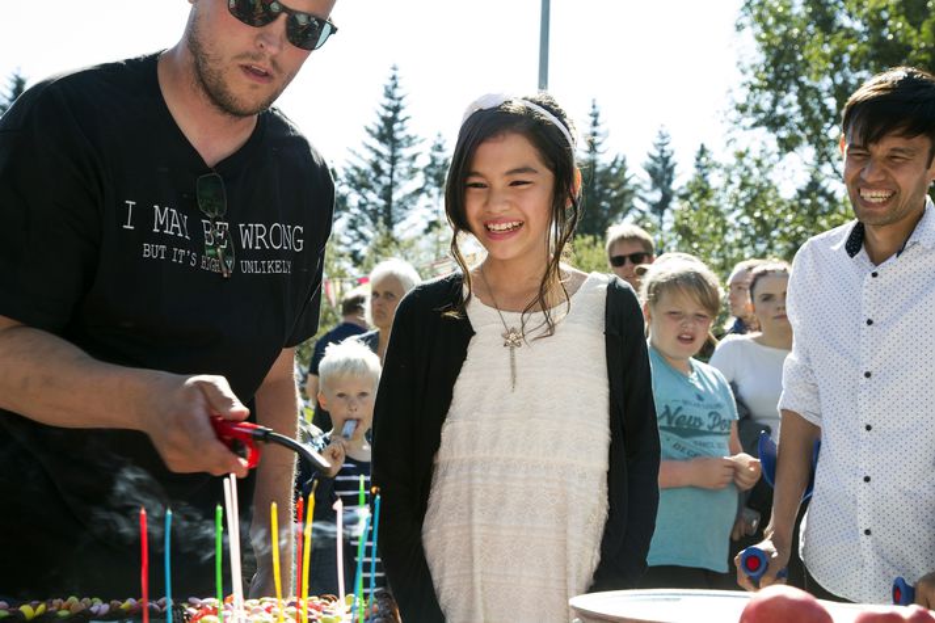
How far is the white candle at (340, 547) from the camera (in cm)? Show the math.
Endpoints: (337, 498), (341, 606)
Physical size ≈ 16.1 cm
Apparent size = √((341 - 337)² + (606 - 498)²) = 108 px
Focal length ≈ 1150 px
Depth = focal length · physical size / apparent size = 1150 · 16.1 / 108 = 171.4 cm
